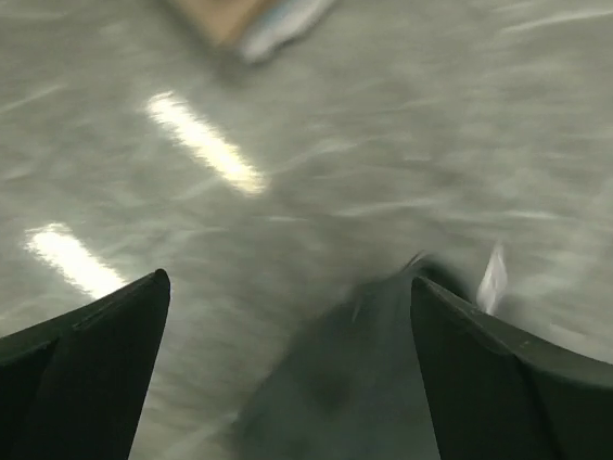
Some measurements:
point 97,227 depth value	10 inches
point 52,273 observed depth	10 inches
distance from point 456,316 to point 52,273	9 inches
